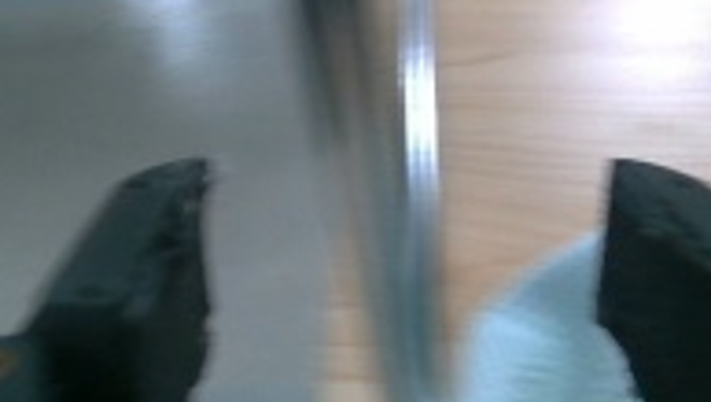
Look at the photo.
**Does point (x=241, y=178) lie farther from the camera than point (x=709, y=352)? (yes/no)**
Yes.

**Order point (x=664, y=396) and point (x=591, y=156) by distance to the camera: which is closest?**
point (x=664, y=396)

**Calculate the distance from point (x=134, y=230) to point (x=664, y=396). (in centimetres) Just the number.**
5.7

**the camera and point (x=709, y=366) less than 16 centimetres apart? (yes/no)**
Yes.

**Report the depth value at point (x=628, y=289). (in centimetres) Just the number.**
9.0

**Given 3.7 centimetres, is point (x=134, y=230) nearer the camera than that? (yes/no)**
No.

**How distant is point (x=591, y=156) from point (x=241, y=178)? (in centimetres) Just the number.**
11.0

